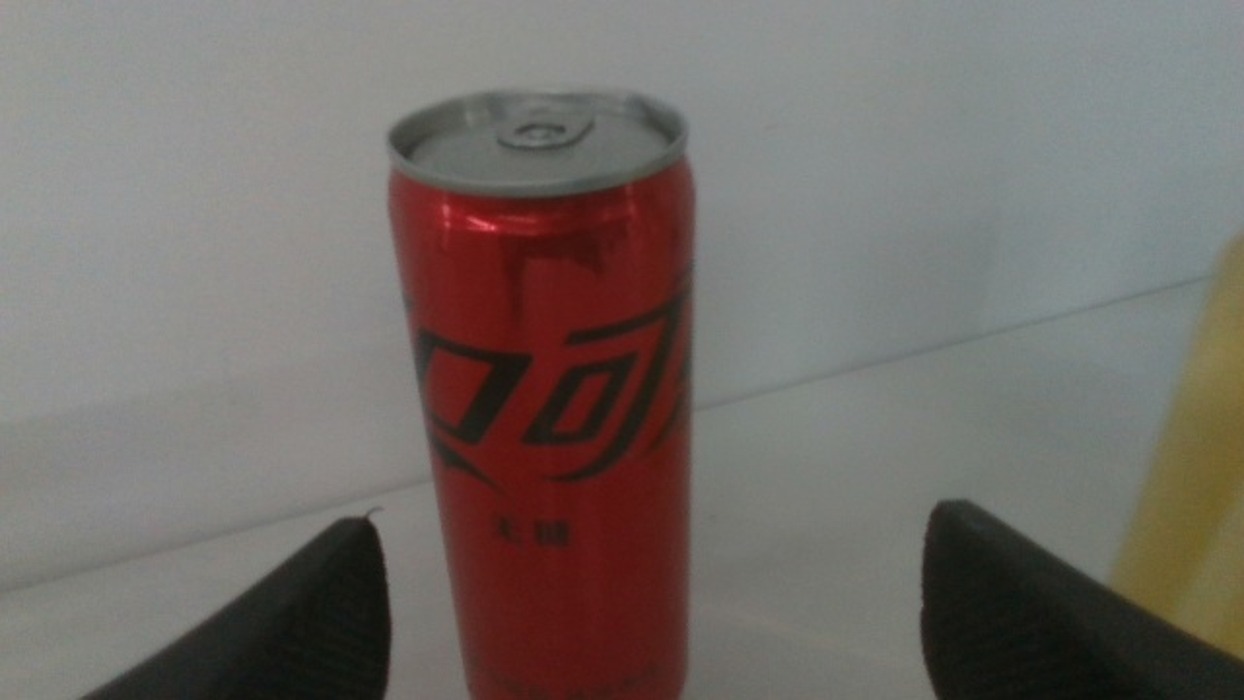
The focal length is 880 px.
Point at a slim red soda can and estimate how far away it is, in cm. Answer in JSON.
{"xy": [541, 193], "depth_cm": 13.6}
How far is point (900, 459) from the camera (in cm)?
31.8
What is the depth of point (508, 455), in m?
0.16
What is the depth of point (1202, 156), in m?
0.40
